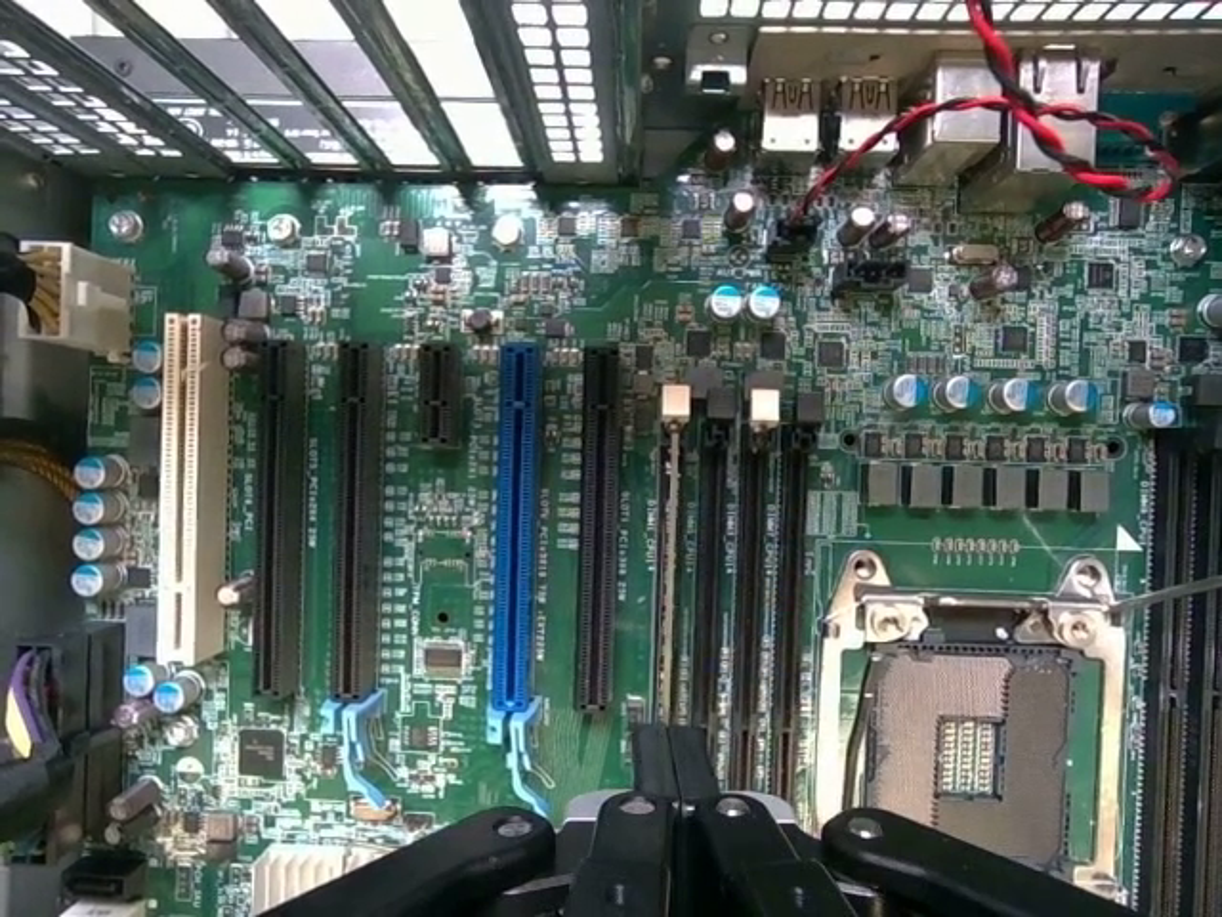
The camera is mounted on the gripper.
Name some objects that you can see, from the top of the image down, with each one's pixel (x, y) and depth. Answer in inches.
- white power connector: [94, 302]; 7.1 in
- green motherboard: [533, 480]; 7.4 in

